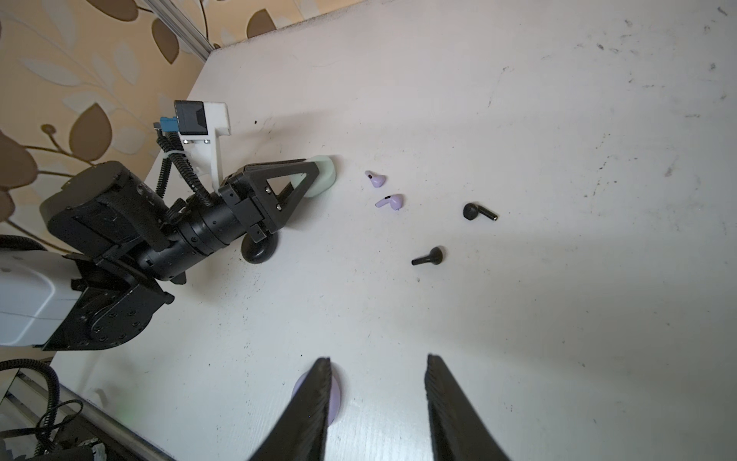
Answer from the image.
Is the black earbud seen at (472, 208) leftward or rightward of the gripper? My answer: right.
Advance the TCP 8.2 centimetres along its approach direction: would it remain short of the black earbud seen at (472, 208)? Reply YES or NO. YES.
